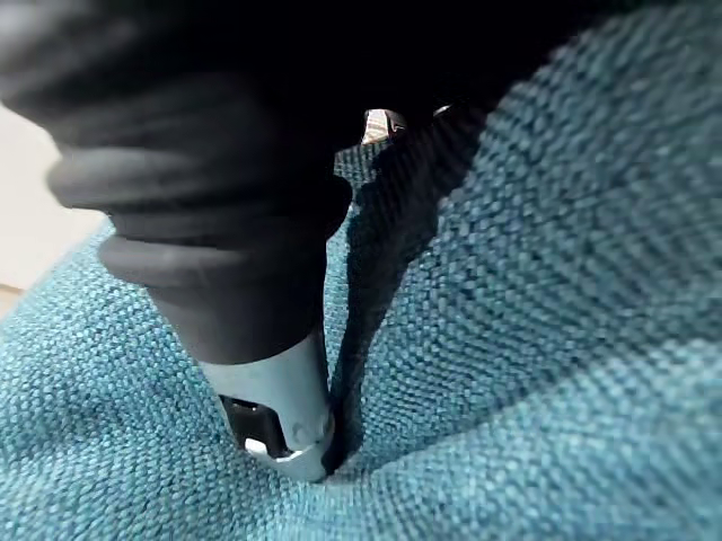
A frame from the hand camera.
camera range to pixel x=63, y=63: 36 millimetres
less depth (pixel x=595, y=47 vs pixel x=513, y=494): pixel x=595, y=47
depth at pixel x=229, y=194: 47 millimetres
